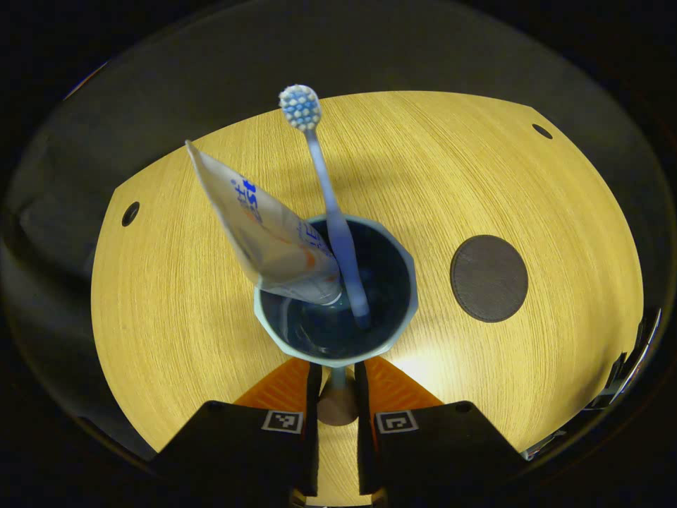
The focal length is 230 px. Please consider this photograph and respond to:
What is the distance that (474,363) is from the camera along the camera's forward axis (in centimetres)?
18.1

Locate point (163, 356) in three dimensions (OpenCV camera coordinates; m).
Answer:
(-0.240, 0.157, 0.206)

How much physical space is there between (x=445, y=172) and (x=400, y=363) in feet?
0.875

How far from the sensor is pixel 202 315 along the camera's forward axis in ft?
0.725

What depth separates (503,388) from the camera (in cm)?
16.2

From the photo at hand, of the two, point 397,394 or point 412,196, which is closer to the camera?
point 397,394

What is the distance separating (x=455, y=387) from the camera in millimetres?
175

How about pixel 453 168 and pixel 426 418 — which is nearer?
pixel 426 418

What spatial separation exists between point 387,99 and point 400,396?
477 mm

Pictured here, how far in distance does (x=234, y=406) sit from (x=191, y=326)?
0.210 meters

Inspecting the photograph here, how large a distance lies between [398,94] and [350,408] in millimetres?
522

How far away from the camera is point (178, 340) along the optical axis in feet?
0.700

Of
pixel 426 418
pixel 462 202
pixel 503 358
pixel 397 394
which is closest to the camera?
pixel 426 418

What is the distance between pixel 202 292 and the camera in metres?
0.231

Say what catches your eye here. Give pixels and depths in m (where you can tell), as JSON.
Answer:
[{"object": "pale blue cup", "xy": [405, 282]}, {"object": "white toothpaste tube", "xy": [259, 225]}, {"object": "wooden desktop", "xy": [181, 318], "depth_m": 0.222}, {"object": "dark round coaster", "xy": [489, 279]}, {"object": "light blue toothbrush", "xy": [330, 204]}]

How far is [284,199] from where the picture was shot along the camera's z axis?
0.264 m

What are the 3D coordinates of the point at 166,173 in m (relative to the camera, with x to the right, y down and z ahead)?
(-0.341, -0.184, 0.323)

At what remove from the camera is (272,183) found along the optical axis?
27.5cm
